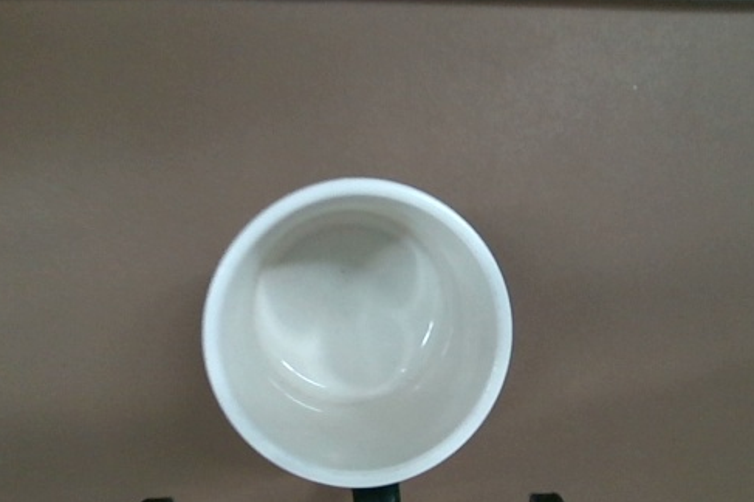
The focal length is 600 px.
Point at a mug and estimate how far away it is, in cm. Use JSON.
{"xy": [358, 313], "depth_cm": 25.8}
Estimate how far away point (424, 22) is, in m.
0.260
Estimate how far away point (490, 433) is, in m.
0.273
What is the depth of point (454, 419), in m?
0.207
